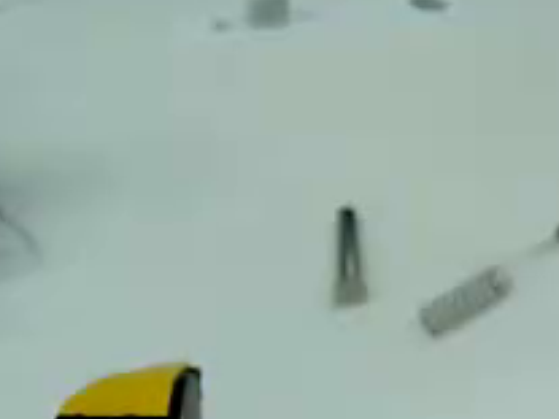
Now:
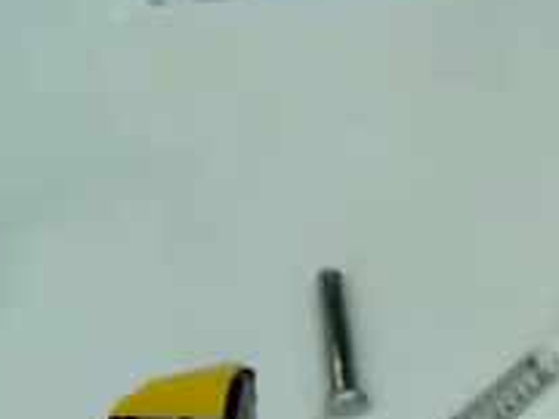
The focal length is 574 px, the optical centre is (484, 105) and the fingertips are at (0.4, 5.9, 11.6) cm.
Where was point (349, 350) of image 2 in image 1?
[357, 258]
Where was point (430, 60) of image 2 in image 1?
[440, 75]
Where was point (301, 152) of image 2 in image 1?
[331, 135]
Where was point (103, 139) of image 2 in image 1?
[176, 122]
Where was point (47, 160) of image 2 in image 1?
[130, 136]
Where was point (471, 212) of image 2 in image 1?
[458, 178]
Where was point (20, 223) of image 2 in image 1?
[109, 176]
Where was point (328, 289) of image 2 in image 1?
[344, 219]
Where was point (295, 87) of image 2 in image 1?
[330, 91]
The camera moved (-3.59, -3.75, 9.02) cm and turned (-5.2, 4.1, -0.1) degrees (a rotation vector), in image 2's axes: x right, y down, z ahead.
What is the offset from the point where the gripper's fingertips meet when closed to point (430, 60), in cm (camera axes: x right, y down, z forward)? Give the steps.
Match in image 1: (440, 75)
Lens distortion: small
With the camera's turn undone = (440, 75) rotated by (5.2, -4.1, 0.1) degrees = (398, 22)
Parallax in y = 22 - 60 = -38 px
Pixels from centre = 22 - 105 = -83 px
Depth = (focal length * move down - pixels from centre * move ahead) / parallax = (574 * (-3.75) - (-83) * 9.02) / (-38) = (-2152.5 - (-748.66)) / (-38) = -1403.84 / (-38) = 36.9 cm
Right of the camera = (x - centre x) * depth / focal length = (430 - 484) * 36.9 / 574 = -3.5 cm
Down from the camera = (y - centre y) * depth / focal length = (60 - 105) * 36.9 / 574 = -2.9 cm
Offset = (right, down, depth) - fingertips = (-3.5, -2.9, 36.9) - (0.4, 5.9, 11.6) = (-3.9, -8.8, 25.3) cm
Would the fingertips close on that exact spot? no
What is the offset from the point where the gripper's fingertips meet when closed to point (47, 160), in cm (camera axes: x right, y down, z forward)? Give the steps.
Match in image 1: (130, 136)
Lens distortion: too large to triangulate
Estimated depth ~ 21.8 cm
Right of the camera ~ -21.2 cm
Down from the camera ~ 2.7 cm
Offset = (right, down, depth) - fingertips = (-21.2, 2.7, 21.8) - (0.4, 5.9, 11.6) = (-21.6, -3.2, 10.2) cm
Would the fingertips close on that exact spot? no
